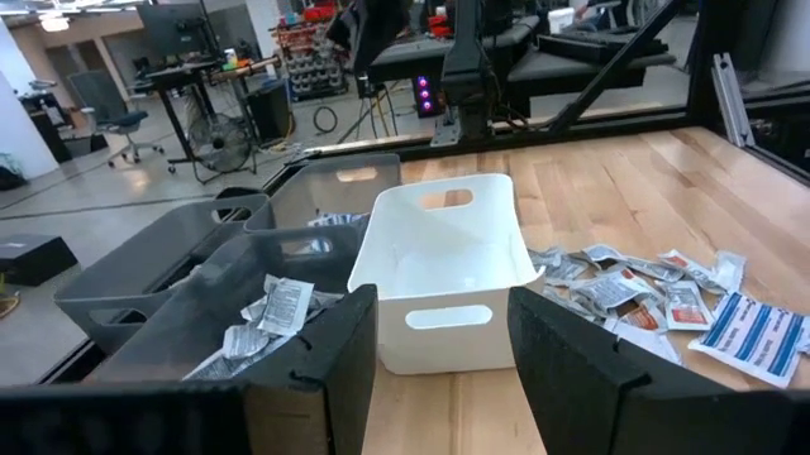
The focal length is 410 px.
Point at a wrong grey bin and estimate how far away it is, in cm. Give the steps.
Location: (336, 187)
Edge pixels: (266, 204), (399, 173)
Apparent size = √((399 − 266)² + (204 − 173)²) = 137 px
True size ≈ 17.3 cm
Distance = focal length × true size / apparent size = 410 × 17.3 / 137 = 51.8 cm
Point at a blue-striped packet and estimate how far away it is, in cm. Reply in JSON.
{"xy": [754, 339], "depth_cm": 28.6}
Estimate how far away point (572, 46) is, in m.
1.012
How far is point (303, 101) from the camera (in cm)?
414.8
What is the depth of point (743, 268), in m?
0.347
